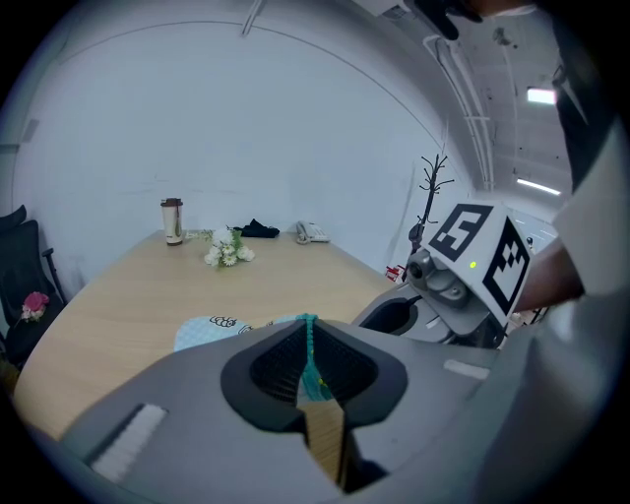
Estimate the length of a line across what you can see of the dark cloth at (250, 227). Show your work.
Real size ≈ 26.3 cm
Endpoints: (235, 226), (279, 230)
Size in the image = √((279 - 235)² + (230 - 226)²) = 44 px
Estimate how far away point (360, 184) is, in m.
1.118
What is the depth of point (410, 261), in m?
0.129
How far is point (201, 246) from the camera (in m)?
0.536
